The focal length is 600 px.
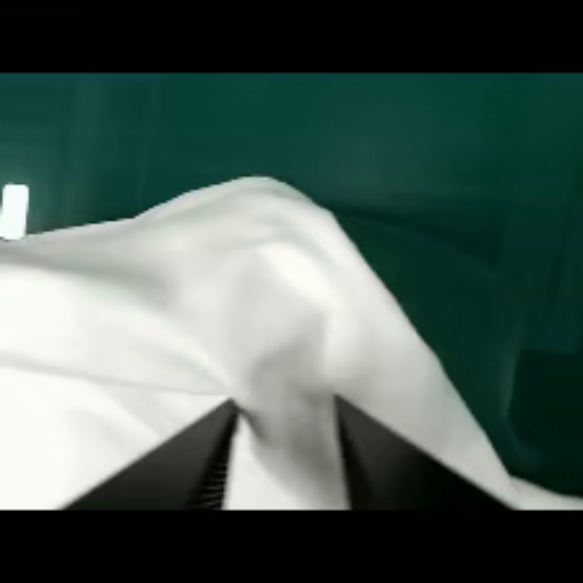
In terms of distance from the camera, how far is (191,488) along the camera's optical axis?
117mm

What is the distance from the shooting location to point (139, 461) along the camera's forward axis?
12.3 centimetres

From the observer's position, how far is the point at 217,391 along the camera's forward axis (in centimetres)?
19.8

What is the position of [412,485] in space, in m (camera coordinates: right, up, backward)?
(0.029, -0.030, -0.110)

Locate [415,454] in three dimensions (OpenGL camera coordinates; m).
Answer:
(0.034, -0.027, -0.125)

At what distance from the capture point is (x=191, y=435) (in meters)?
0.14

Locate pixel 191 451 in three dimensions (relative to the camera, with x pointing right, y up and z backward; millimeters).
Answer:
(-13, -28, -129)

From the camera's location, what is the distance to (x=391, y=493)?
0.361 ft

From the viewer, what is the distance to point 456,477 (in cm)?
11.3

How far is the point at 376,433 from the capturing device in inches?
5.38

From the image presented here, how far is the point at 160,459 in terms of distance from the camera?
0.407 ft

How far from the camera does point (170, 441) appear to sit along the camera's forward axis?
0.13 metres
